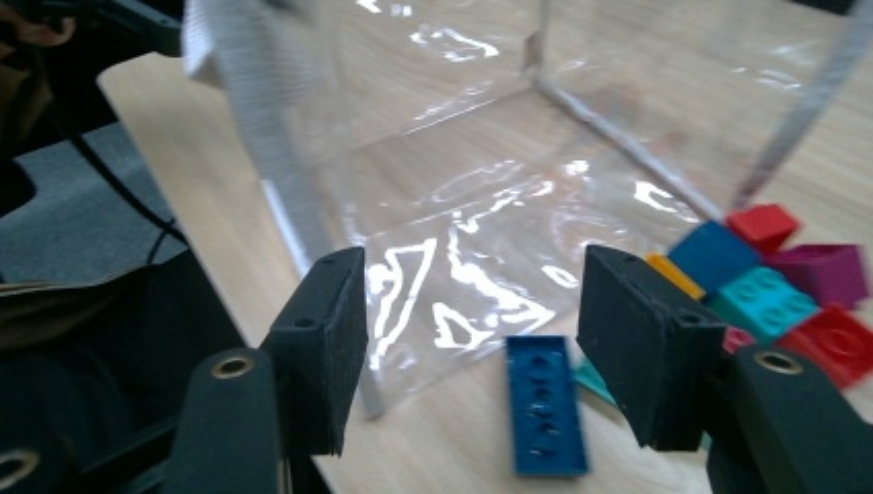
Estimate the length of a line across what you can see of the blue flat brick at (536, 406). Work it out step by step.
Physical size ≈ 2.9 cm
Endpoints: (511, 408), (575, 404)
Apparent size = √((575 - 511)² + (408 - 404)²) = 64 px
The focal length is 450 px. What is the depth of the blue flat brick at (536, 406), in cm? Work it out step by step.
Distance = focal length · physical size / apparent size = 450 · 2.9 / 64 = 20.4 cm
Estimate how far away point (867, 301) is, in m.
0.240
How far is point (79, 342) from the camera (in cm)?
31.5
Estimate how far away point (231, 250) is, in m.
0.288
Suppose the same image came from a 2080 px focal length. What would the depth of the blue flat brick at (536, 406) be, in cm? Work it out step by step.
Distance = focal length · physical size / apparent size = 2080 · 2.9 / 64 = 94.2 cm
